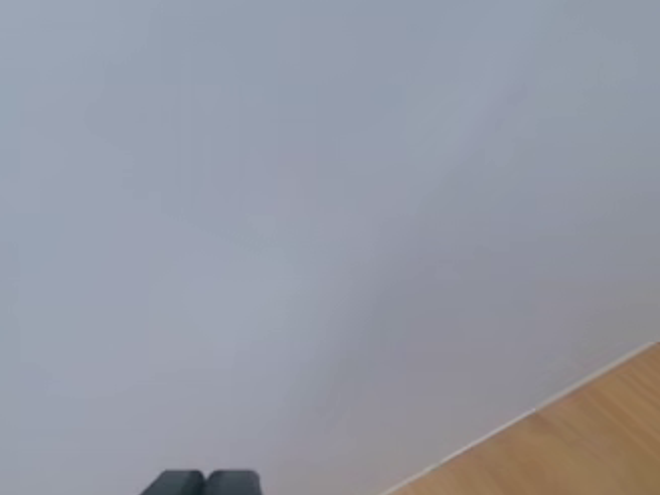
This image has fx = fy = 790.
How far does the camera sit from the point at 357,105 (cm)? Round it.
40 centimeters
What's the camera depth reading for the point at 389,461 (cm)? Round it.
54 centimeters
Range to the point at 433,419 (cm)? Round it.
54 centimeters
